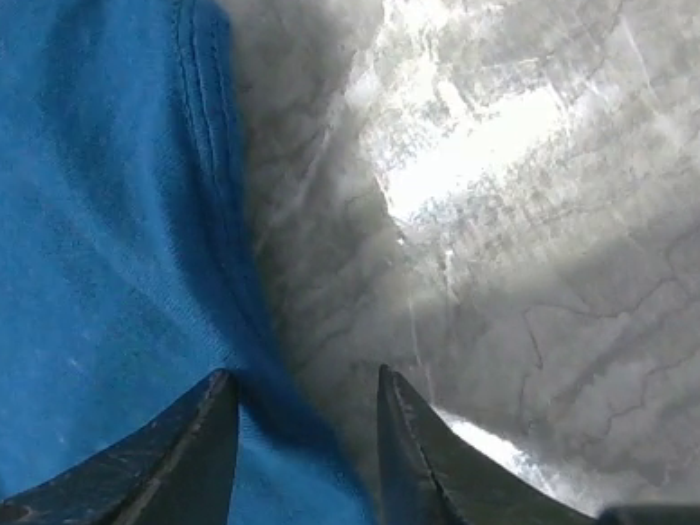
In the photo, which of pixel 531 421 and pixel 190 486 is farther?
pixel 531 421

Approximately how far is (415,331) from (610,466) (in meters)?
0.04

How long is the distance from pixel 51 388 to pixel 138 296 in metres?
0.04

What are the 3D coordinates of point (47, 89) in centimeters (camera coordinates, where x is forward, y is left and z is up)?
(15.0, 6.4, 3.7)

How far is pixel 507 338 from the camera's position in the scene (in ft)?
0.45

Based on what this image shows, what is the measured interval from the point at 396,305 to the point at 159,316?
0.170ft

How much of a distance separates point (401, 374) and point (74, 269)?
77 millimetres

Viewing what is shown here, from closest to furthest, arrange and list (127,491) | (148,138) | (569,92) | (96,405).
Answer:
1. (127,491)
2. (569,92)
3. (148,138)
4. (96,405)

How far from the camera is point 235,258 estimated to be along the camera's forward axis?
0.15 meters

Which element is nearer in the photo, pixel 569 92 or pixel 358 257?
pixel 569 92

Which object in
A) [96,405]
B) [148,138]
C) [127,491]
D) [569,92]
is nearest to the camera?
[127,491]

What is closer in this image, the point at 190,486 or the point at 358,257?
the point at 190,486

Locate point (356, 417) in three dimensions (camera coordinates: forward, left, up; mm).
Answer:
(162, -1, -36)

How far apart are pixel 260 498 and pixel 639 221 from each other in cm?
11.1

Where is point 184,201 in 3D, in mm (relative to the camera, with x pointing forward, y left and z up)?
(144, 34, 12)

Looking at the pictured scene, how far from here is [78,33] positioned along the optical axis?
148 mm

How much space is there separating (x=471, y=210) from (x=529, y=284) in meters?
0.02

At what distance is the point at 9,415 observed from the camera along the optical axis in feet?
0.59

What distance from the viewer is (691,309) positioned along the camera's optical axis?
119 mm

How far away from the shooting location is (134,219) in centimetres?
14.7

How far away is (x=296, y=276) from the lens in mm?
161

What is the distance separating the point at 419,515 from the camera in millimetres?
80

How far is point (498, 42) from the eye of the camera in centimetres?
12.6
